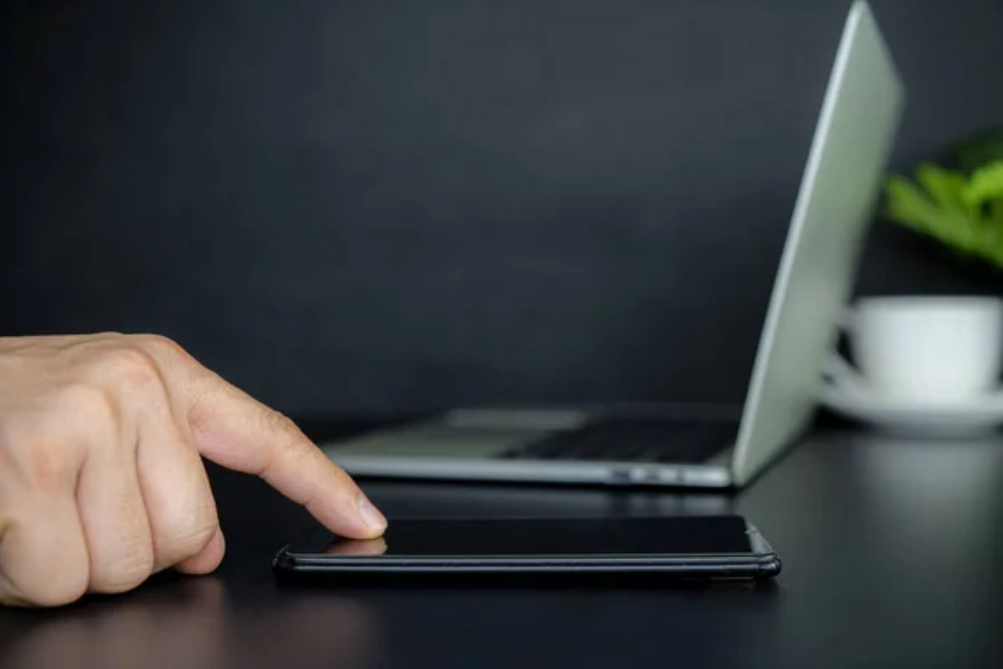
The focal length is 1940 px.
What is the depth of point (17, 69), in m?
1.232
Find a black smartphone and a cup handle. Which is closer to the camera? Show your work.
Black smartphone: at (539, 551), depth ≈ 57.6 cm
Cup handle: at (841, 363), depth ≈ 103.8 cm
Depths: 57.6 < 103.8
Answer: black smartphone
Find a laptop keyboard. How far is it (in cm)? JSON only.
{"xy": [632, 442], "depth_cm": 87.7}
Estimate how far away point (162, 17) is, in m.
1.223
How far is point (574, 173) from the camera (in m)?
1.189
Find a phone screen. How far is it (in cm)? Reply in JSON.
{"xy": [547, 539], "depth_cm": 59.2}
